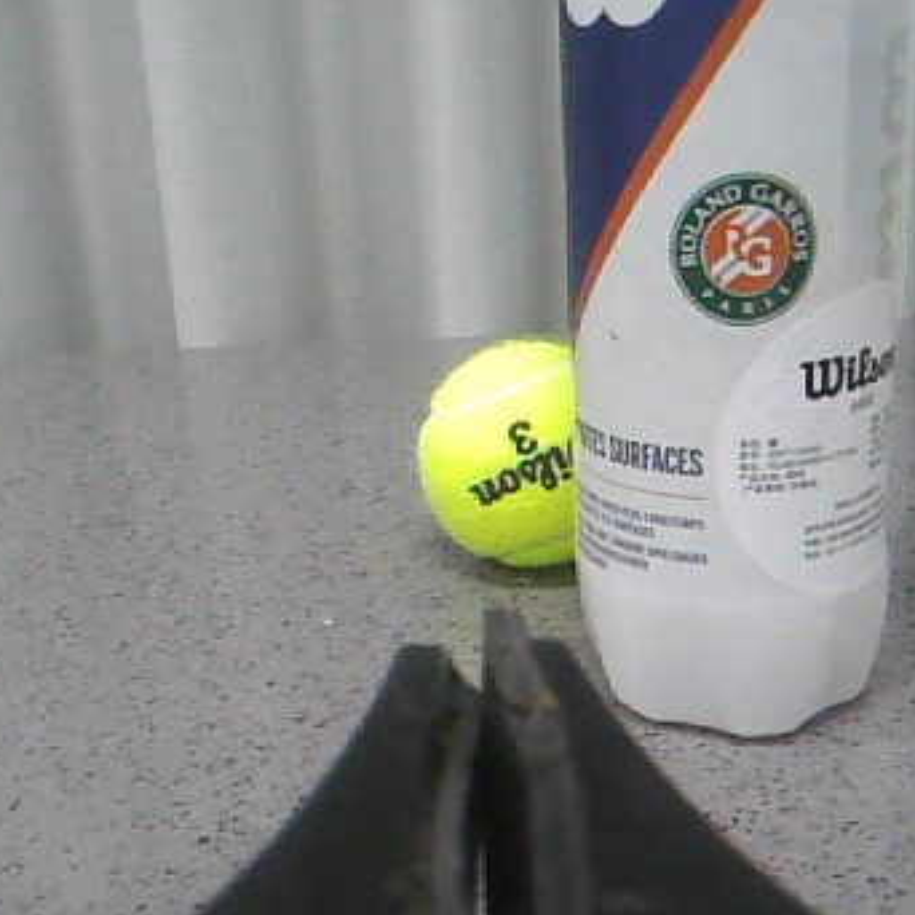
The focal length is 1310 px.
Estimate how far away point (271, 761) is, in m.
0.308
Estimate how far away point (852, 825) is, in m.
0.272
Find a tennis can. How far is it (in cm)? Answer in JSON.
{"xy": [747, 276], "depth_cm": 26.4}
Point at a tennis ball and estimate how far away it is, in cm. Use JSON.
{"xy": [501, 453], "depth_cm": 36.9}
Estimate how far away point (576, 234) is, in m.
0.287
